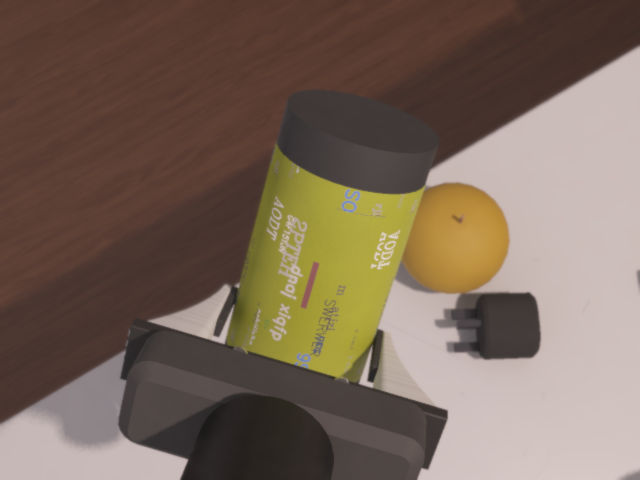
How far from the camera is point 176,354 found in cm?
30.7

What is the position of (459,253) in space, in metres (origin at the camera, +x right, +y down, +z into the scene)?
(0.085, 0.008, 0.612)

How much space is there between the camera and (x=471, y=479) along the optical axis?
0.633 metres

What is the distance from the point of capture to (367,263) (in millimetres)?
344

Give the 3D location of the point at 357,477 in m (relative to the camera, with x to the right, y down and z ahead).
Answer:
(0.011, 0.071, 0.302)

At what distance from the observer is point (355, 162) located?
0.325 m

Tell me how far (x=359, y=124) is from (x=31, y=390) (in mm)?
1043

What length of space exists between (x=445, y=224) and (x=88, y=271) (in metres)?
0.816

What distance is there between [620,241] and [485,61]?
0.794 m

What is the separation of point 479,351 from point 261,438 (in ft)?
1.294

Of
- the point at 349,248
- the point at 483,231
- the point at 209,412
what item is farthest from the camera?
the point at 483,231

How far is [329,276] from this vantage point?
34.3cm

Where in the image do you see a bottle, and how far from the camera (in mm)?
(330, 231), 336 mm

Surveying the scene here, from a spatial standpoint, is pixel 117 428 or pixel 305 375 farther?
pixel 117 428

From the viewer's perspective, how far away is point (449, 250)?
0.613 meters

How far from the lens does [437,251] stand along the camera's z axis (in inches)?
24.19

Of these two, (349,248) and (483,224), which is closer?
(349,248)

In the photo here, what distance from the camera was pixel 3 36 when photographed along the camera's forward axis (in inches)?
56.54
